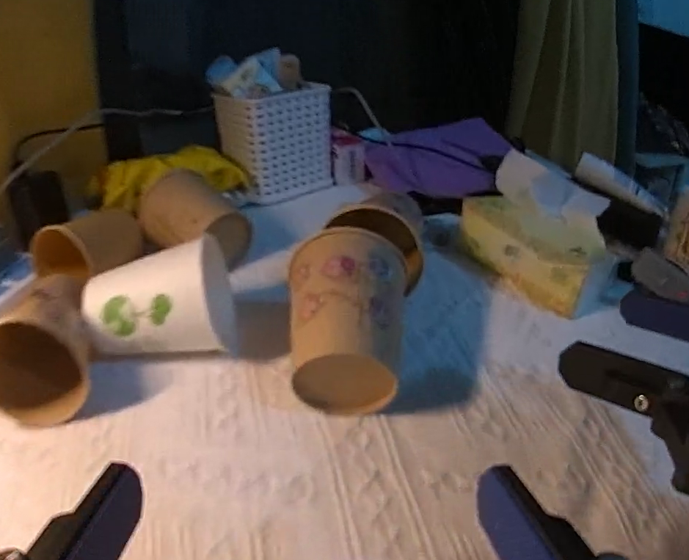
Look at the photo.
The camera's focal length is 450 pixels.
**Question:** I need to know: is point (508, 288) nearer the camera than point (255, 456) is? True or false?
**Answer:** False

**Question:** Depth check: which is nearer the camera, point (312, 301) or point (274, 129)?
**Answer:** Point (312, 301)

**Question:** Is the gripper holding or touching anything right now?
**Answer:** No, the gripper's jaws are open with nothing held between them.

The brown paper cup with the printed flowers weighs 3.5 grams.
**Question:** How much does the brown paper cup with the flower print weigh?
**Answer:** The brown paper cup with the flower print weighs 3.5 grams.

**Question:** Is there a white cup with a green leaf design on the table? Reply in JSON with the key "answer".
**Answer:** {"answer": "yes"}

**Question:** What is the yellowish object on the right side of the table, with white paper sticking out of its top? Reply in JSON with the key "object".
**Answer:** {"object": "tissue box"}

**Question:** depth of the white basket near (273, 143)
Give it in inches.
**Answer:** 17 in

